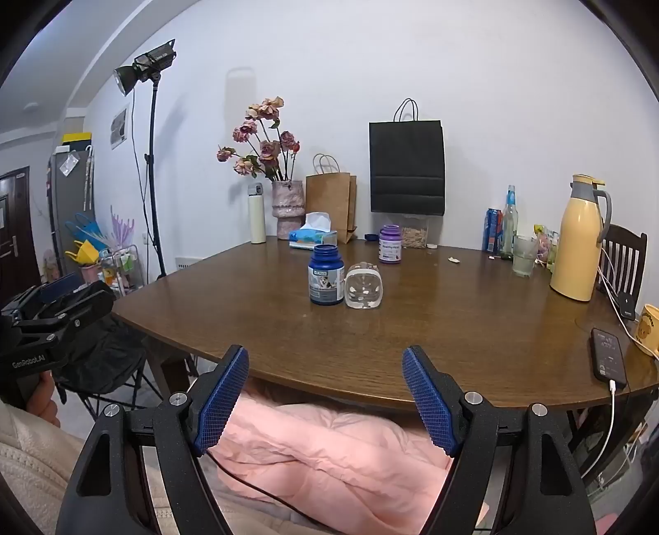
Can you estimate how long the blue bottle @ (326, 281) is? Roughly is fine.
11cm
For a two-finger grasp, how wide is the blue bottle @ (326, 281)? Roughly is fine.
6cm
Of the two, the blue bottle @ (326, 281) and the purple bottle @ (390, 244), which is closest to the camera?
the blue bottle
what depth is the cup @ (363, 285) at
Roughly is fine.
42cm
